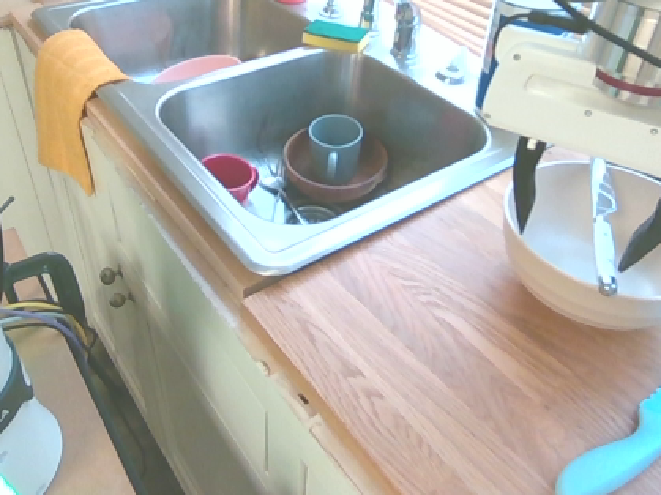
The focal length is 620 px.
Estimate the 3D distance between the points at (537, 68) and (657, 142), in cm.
9.6
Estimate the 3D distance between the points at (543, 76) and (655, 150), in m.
0.092
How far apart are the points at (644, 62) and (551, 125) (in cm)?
9.0
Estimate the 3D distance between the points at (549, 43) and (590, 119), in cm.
6.3
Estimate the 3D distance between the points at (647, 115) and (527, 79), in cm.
8.4
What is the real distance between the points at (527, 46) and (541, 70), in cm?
2.1
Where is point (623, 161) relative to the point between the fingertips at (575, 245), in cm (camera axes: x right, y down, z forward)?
0.2, -7.0, -7.1
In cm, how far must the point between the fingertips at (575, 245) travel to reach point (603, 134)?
11.6
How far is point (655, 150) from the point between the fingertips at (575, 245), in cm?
11.8
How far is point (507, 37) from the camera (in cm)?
48.2
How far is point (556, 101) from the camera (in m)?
0.467
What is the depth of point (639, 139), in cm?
44.3
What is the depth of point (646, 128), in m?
0.438
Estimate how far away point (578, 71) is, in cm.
44.8
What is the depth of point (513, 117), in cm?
49.2
